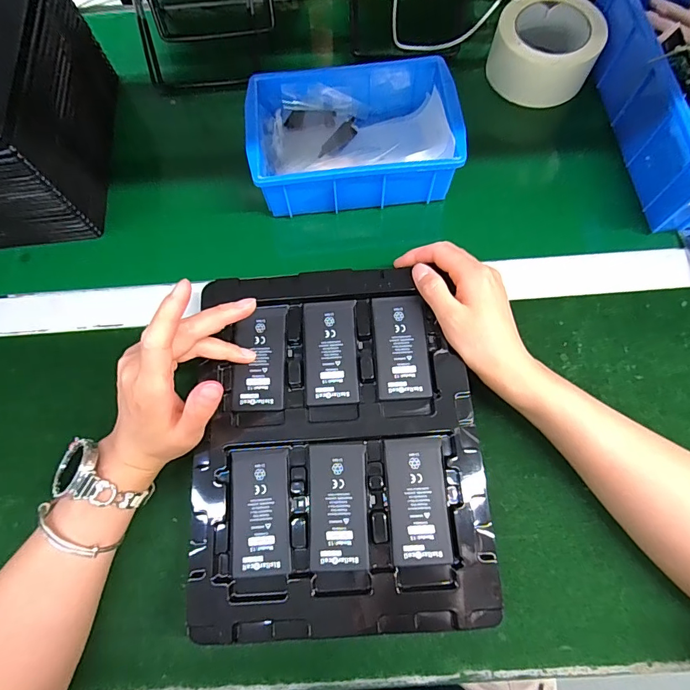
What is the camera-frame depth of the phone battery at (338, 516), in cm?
31.4
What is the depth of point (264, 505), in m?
0.314
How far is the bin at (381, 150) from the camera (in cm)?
42.8
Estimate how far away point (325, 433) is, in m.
0.322
